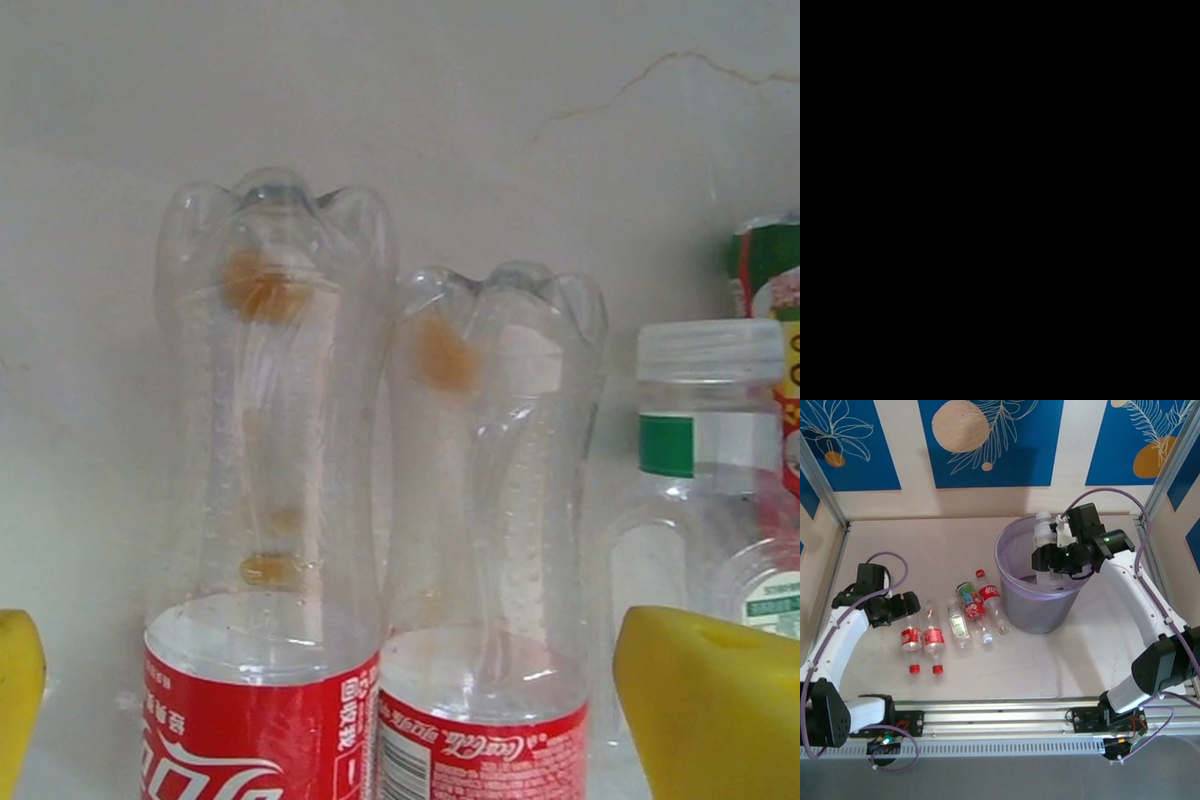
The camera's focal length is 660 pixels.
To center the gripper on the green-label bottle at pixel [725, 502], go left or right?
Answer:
Right, I think.
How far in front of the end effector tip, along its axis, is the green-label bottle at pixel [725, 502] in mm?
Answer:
About 95 mm along the axis.
